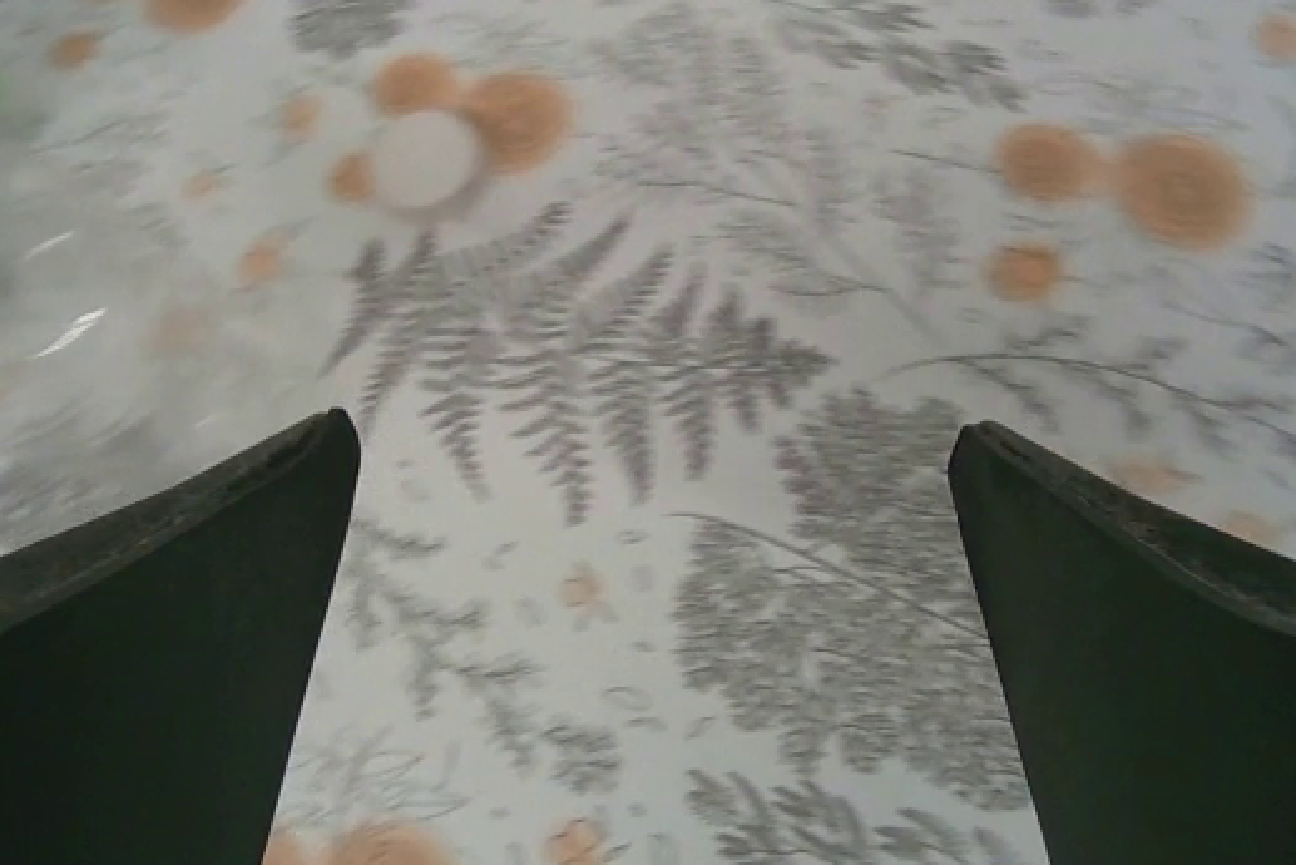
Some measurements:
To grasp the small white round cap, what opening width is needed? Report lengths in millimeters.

37

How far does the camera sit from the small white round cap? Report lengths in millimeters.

326

